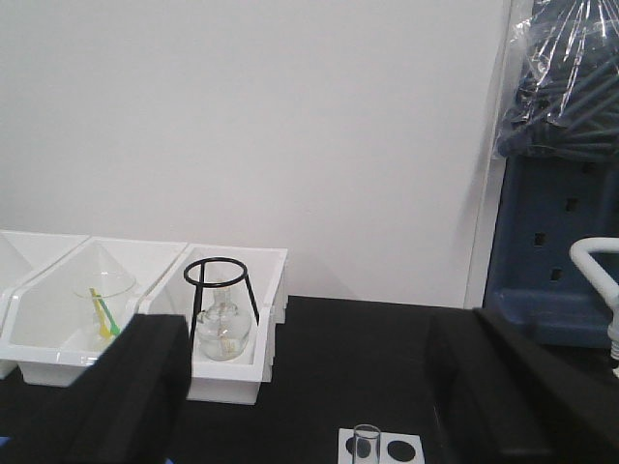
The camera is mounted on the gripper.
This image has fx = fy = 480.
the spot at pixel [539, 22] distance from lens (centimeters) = 61.0
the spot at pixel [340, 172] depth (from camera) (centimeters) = 74.4
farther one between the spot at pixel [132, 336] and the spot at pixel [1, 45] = spot at pixel [1, 45]
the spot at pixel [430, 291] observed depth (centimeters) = 79.5
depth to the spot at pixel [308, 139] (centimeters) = 73.1
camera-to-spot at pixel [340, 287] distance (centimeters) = 81.2
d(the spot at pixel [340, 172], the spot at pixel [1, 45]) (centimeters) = 55.0
